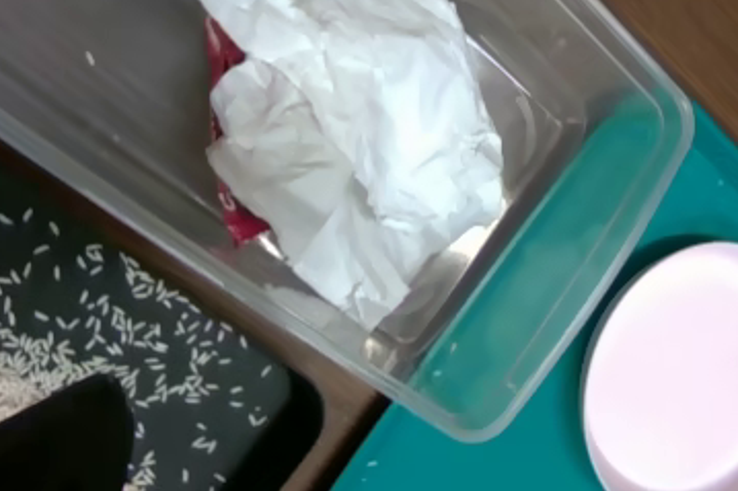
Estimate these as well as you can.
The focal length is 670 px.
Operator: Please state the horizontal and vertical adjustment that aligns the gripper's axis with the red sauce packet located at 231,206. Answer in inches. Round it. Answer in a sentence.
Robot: To center the red sauce packet located at 231,206 on the tool axis, the gripper moves 4 in left and 3 in down.
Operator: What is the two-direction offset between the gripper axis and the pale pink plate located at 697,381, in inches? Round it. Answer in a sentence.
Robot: The sideways and vertical offset from the gripper's axis to the pale pink plate located at 697,381 is 6 in right and 10 in down.
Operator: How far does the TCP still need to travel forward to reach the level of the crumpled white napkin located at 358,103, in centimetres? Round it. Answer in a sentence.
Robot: Moving straight along its axis, the tool tip reaches the level of the crumpled white napkin located at 358,103 after 22 cm.
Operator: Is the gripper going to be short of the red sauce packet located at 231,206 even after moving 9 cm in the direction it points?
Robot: Yes.
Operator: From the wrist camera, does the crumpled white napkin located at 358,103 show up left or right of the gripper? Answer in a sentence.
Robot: Compared with the jaws, the crumpled white napkin located at 358,103 is off to the left.
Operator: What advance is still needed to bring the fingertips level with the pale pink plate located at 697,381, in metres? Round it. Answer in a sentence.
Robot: Measured along the approach axis, the fingertips are short of the pale pink plate located at 697,381 by 0.27 m.
